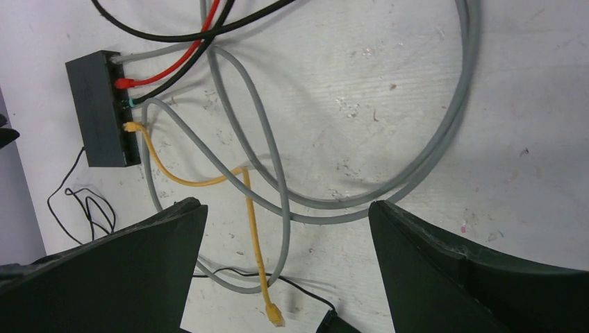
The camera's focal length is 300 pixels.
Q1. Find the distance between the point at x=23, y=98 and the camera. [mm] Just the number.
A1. 584

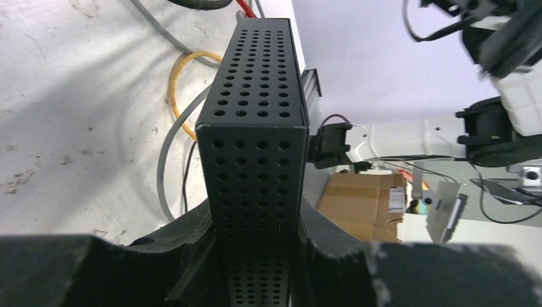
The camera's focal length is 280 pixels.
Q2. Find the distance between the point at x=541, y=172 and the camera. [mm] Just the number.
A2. 733

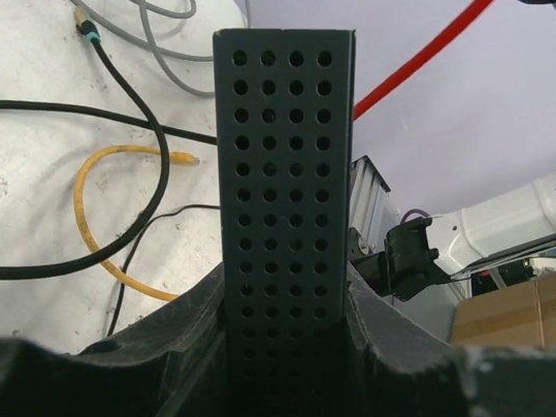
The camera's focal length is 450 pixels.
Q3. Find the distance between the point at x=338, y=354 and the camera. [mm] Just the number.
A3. 79

